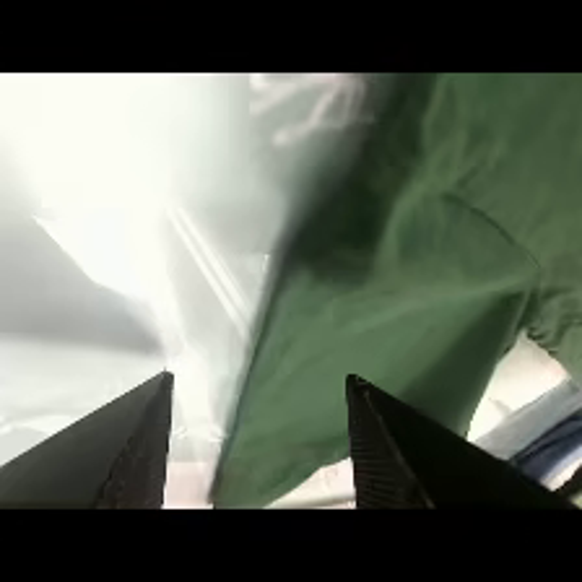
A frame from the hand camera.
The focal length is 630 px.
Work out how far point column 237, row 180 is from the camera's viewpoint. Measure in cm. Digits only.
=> 14.3
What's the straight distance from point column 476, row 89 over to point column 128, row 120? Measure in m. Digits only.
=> 0.096
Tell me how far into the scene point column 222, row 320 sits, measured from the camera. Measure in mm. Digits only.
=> 183
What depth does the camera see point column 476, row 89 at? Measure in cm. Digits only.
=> 16.3
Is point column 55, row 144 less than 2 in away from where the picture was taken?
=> No
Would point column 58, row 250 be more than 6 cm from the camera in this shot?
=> Yes
